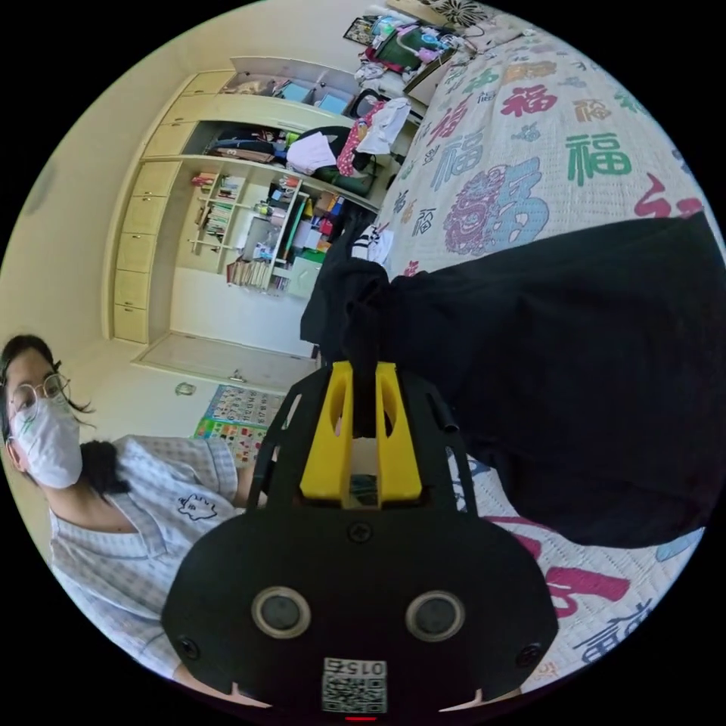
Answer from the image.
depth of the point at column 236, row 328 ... 2.51 m
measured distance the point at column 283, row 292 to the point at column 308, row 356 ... 1.09 m
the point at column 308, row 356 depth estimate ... 3.09 m
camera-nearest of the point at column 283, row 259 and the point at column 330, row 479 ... The point at column 330, row 479
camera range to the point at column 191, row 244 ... 1.83 m
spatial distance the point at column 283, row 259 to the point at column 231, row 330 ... 1.26 m
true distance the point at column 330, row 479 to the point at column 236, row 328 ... 3.03 m
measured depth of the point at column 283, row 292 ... 2.26 m
